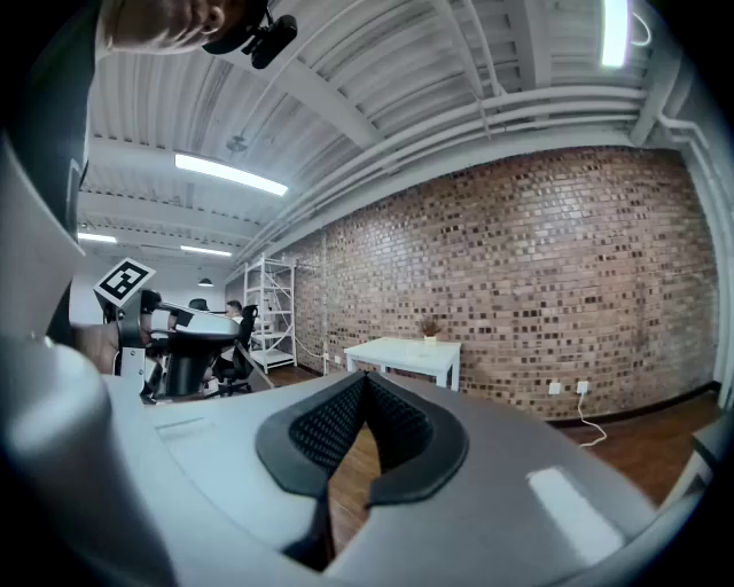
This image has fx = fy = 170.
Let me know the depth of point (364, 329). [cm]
199.3cm
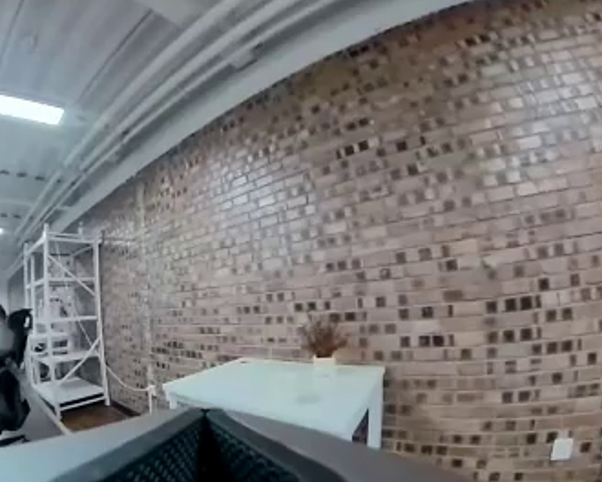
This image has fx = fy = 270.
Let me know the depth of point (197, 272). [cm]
174.1cm
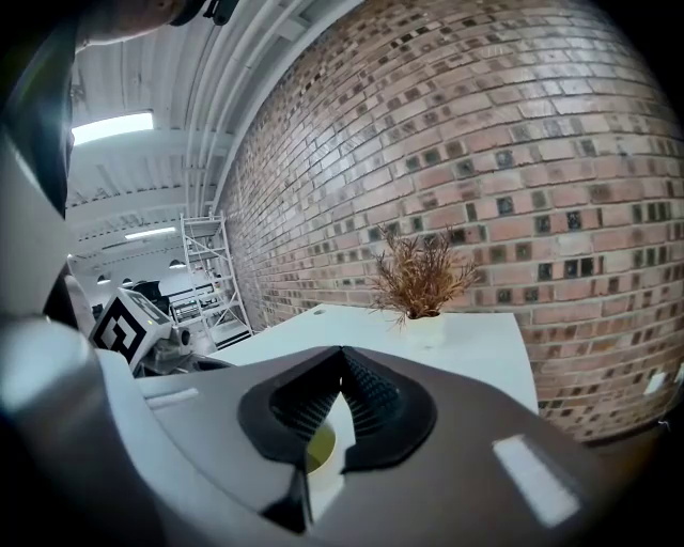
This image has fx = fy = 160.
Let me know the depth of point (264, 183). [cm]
101.3cm
